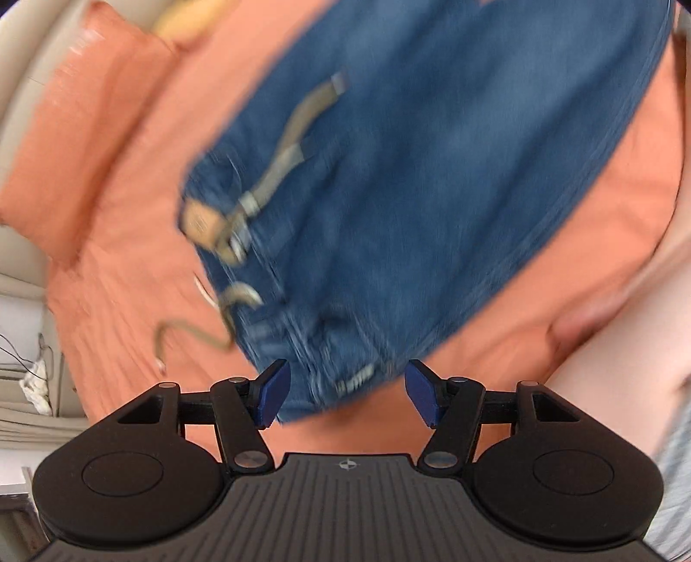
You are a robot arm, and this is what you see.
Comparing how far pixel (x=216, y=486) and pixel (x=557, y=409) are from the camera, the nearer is pixel (x=216, y=486).
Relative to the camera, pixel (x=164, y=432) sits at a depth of 6.4 cm.
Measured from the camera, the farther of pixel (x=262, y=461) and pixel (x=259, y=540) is pixel (x=262, y=461).
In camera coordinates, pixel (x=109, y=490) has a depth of 4.1 cm.
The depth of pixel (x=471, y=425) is 7.4 cm.
